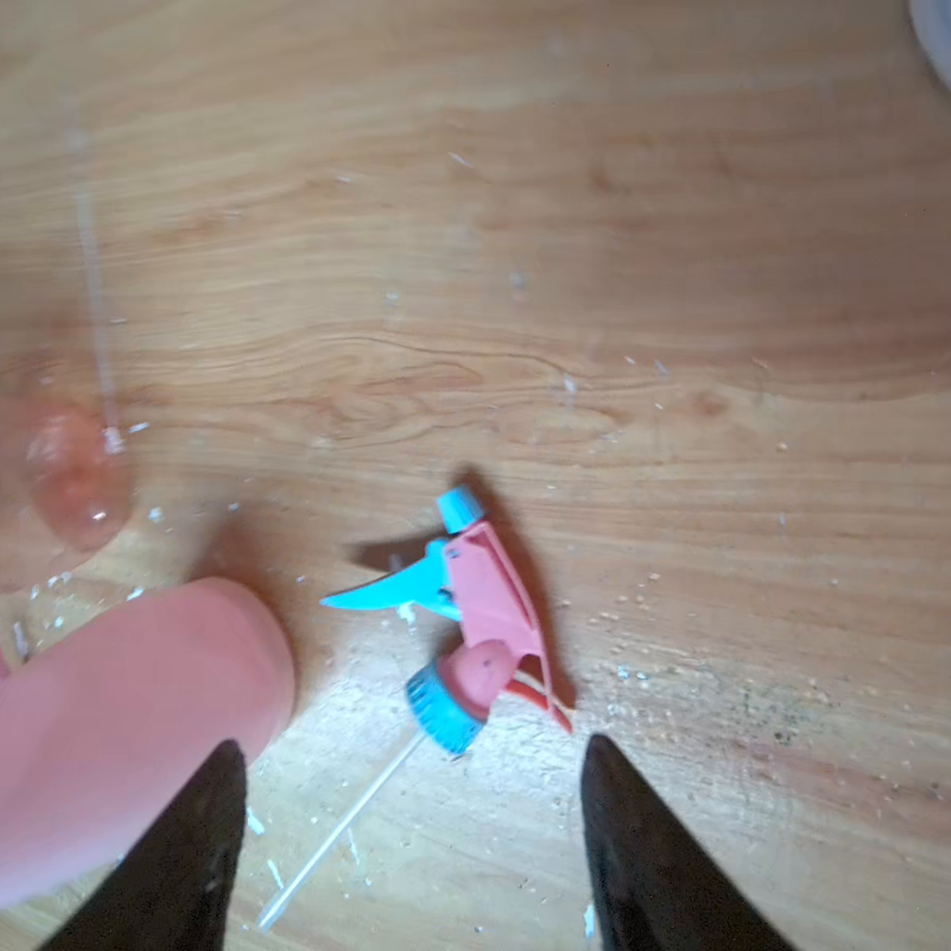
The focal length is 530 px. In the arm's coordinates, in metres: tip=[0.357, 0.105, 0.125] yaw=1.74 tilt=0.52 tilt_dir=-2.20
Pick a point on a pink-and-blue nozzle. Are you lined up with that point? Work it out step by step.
Pink-and-blue nozzle: pixel (481, 608)
Going straight down, the gripper lands at: (535, 570)
Error right in the image ≈ -0.017 m
Error up in the image ≈ -0.011 m
Image right, in the arm's axes = (cos(yaw), sin(yaw)) = (cos(1.74), sin(1.74)) = (-0.168, 0.986)
Image up, in the arm's axes = (-sin(yaw), cos(yaw)) = (-0.986, -0.168)
Move = error right × image right + error up × image up = -0.017 × (-0.168, 0.986) + (-0.011) × (-0.986, -0.168) = (0.014, -0.015) m
Goal = tip + move = (0.357, 0.105) + (0.014, -0.015) = (0.371, 0.090) m
Distance to move = √(0.014² + (-0.015)²) = 0.021 m
Lined up (within 0.02 m)? 0.021 ≥ 0.02, so no
